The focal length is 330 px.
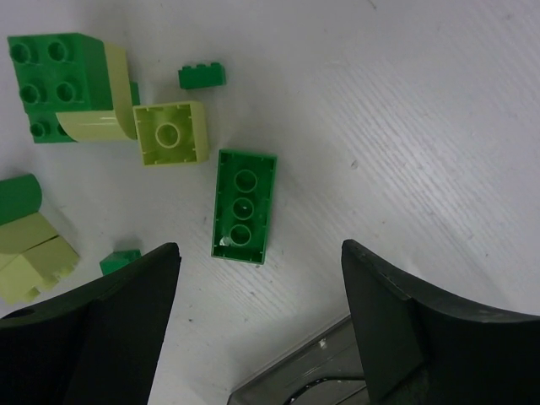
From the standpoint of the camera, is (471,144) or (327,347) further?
(327,347)

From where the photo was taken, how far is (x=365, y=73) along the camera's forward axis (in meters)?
0.173

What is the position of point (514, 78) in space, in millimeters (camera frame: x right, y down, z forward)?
(123, -64, 167)

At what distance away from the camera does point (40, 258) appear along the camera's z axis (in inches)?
7.63

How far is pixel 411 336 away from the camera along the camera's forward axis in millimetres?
74

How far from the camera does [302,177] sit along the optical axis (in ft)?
0.626

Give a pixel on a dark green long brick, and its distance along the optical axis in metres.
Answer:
[245,207], 0.189 metres

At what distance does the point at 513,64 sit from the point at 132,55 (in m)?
0.199

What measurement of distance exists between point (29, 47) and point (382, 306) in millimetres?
165

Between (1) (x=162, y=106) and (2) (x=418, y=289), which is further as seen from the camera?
(1) (x=162, y=106)

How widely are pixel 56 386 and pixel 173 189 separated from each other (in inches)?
5.58

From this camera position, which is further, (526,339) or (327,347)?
(327,347)

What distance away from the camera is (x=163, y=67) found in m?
0.181

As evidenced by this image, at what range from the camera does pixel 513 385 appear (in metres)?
0.048

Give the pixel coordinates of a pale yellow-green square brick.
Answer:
(170,132)

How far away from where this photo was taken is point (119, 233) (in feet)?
0.693

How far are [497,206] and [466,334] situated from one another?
16.5cm

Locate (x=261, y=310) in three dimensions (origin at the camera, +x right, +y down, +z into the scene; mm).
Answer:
(-6, 69, 217)

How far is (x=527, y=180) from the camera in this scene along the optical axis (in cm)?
18.0
